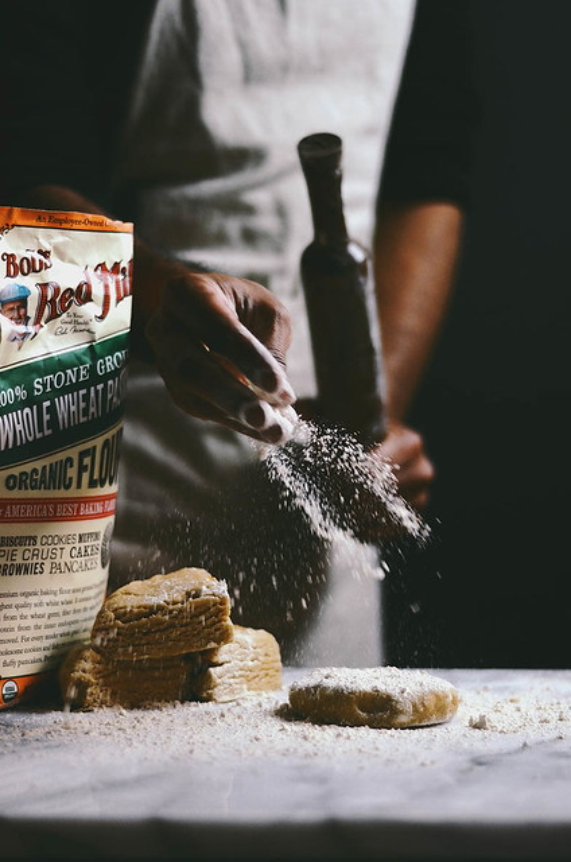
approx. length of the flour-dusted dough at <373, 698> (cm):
9.5
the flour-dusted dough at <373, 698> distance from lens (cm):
86.0
